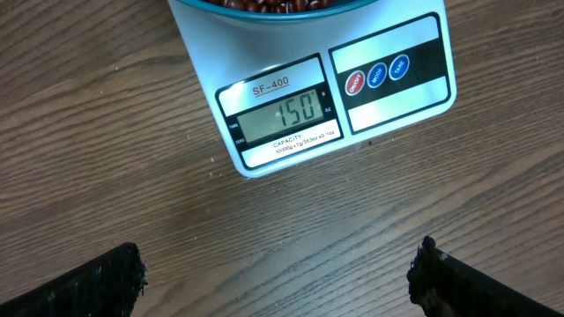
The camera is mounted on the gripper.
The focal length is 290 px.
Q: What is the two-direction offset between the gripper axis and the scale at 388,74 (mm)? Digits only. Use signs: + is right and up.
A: 66, 41
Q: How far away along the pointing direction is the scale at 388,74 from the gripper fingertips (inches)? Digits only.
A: 4.4
